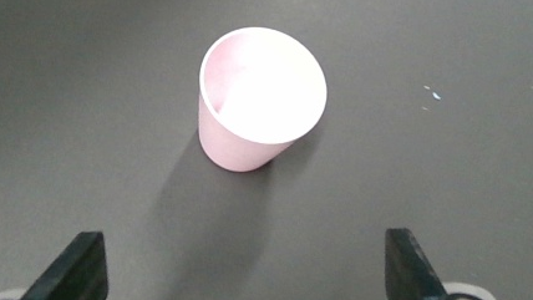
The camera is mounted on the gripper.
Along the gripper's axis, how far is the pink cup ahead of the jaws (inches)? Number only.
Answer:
7.0
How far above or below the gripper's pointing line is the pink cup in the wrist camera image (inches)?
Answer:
up 0.8
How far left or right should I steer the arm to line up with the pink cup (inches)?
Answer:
right 0.2
